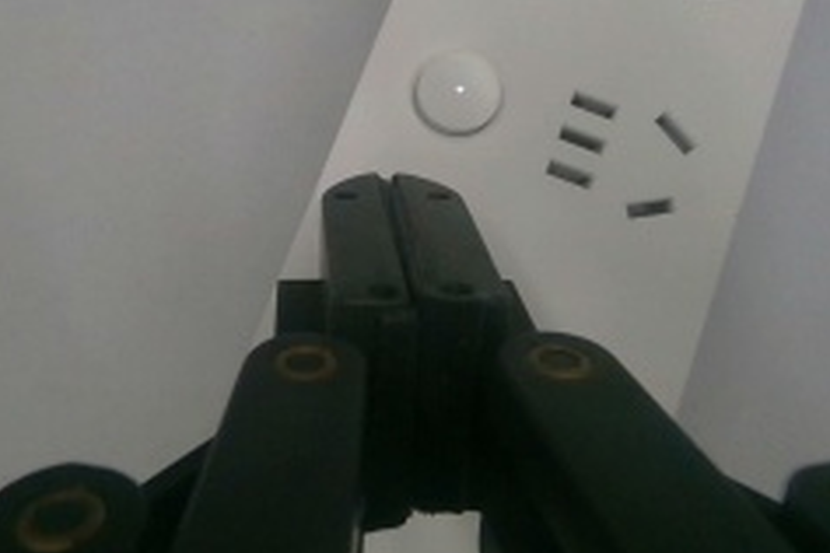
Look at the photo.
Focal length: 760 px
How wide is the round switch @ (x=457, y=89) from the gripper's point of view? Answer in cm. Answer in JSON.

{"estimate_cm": 1.4}

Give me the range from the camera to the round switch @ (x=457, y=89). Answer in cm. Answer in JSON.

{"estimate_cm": 13.0}

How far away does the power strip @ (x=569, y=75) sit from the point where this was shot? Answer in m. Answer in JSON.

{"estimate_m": 0.131}

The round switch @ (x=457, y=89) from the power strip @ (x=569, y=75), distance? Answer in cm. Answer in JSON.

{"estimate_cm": 2.0}

